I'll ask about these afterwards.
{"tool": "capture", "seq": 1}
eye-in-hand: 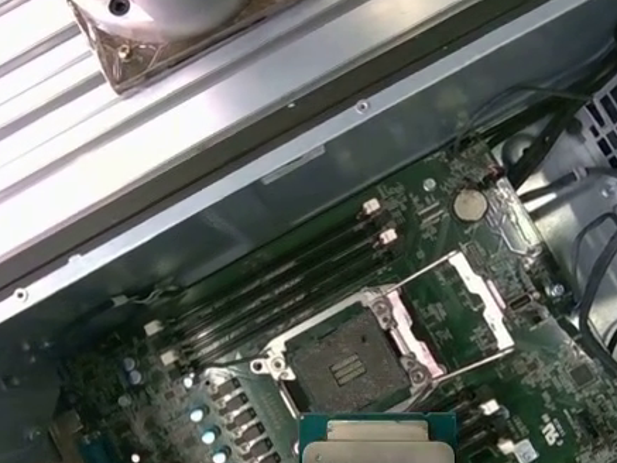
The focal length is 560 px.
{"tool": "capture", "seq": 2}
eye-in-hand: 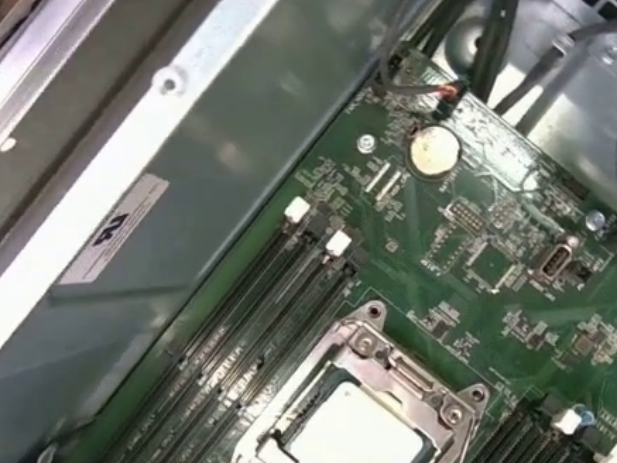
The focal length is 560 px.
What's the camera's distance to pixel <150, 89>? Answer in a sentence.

Pixel <150, 89> lies at roughly 8.8 centimetres from the camera.

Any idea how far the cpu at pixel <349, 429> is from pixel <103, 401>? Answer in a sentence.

A string stretched from the cpu at pixel <349, 429> to pixel <103, 401> would measure 10.3 centimetres.

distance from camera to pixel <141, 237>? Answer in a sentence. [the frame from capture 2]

Pixel <141, 237> is at a depth of 14.4 centimetres.

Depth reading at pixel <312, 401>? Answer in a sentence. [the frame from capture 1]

The depth at pixel <312, 401> is 32.7 centimetres.

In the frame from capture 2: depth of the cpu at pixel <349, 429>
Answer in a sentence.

The z-distance from the camera to the cpu at pixel <349, 429> is 22.0 centimetres.

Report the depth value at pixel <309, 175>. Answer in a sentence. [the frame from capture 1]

In camera coordinates, pixel <309, 175> has a depth of 27.3 centimetres.

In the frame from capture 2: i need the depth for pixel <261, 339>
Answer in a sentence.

Relative to the camera, pixel <261, 339> sits at a depth of 23.0 centimetres.

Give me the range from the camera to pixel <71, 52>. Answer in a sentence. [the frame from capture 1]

The depth at pixel <71, 52> is 41.2 centimetres.

